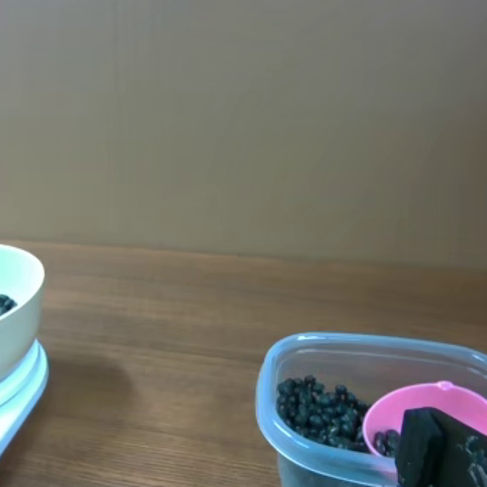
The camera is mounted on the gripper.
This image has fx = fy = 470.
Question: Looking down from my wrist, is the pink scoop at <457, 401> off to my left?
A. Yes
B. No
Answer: B

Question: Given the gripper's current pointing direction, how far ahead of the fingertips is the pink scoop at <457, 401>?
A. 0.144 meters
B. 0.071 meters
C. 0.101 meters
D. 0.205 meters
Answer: A

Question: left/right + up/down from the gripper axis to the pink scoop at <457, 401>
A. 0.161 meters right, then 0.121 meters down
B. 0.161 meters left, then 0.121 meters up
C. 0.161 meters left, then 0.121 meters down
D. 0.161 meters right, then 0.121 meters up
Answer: A

